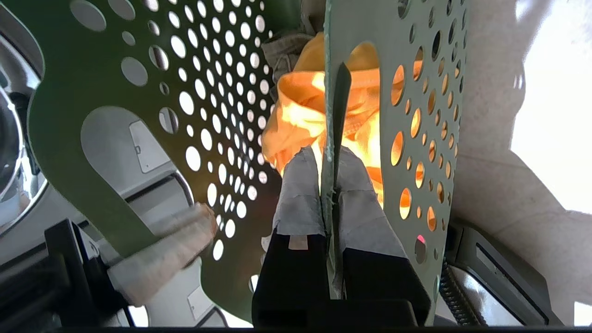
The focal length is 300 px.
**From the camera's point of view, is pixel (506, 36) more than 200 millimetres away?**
yes

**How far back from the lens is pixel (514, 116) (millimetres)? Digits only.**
455

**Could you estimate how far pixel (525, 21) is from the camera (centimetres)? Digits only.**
40.1

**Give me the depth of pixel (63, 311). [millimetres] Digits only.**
156

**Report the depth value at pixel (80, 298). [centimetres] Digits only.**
16.0

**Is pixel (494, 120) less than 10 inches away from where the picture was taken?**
no

